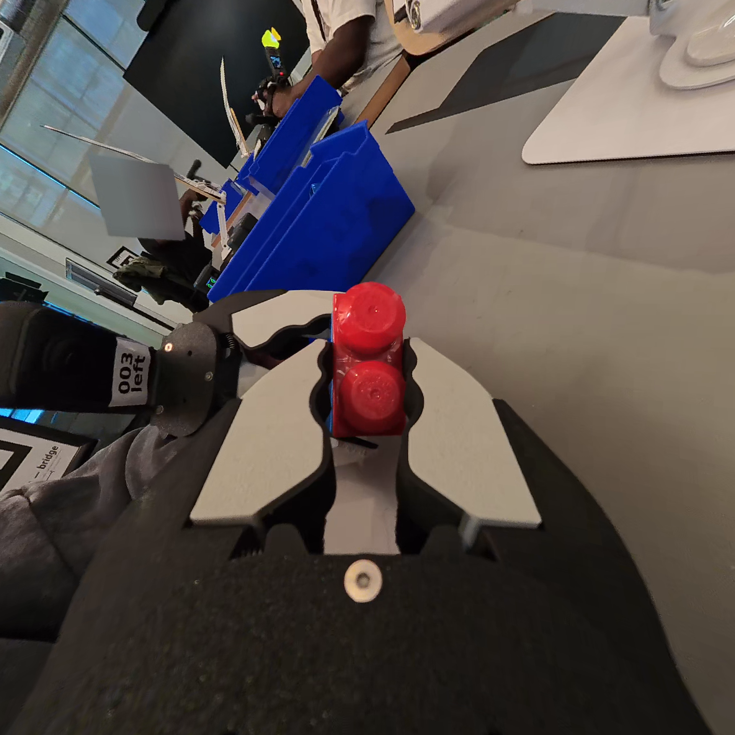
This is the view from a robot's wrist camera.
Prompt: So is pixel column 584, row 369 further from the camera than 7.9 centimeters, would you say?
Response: Yes.

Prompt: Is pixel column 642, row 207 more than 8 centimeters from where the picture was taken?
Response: Yes.

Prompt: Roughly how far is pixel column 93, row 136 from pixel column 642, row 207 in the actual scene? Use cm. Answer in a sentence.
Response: The distance of pixel column 93, row 136 from pixel column 642, row 207 is about 563 centimeters.

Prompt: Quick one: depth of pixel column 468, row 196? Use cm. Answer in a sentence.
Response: Pixel column 468, row 196 has a depth from the camera of 30 centimeters.

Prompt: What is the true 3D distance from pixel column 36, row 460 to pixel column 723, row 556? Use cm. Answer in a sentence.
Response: A string stretched from pixel column 36, row 460 to pixel column 723, row 556 would measure 93 centimeters.

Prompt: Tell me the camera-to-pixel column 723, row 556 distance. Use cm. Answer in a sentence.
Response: The camera is separated from pixel column 723, row 556 by 10 centimeters.

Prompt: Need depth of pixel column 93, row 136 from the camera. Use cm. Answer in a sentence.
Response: The estimated depth of pixel column 93, row 136 from the camera is 371 centimeters.

